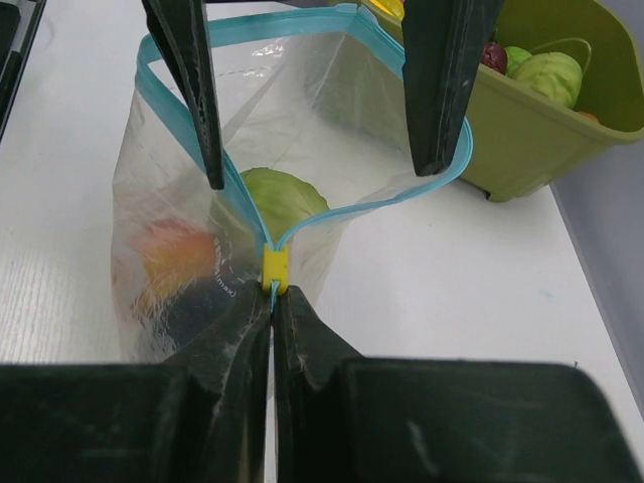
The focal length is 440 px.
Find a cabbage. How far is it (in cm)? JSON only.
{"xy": [547, 72], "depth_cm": 51.7}
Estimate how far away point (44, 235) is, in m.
0.389
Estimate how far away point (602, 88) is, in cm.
54.7
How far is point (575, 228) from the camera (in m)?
0.606
